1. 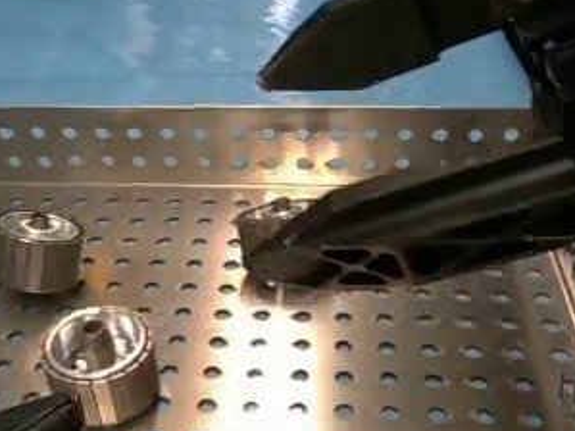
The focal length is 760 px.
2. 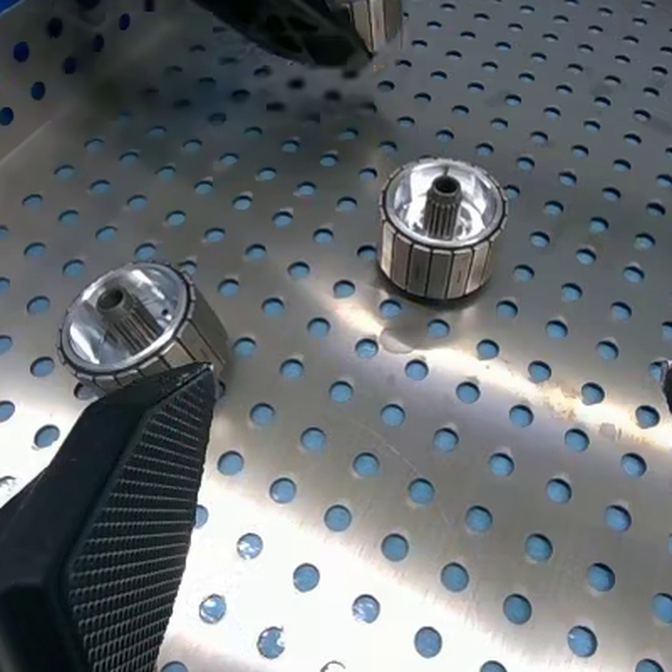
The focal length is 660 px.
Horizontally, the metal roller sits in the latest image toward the right.
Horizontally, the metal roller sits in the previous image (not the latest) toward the left.
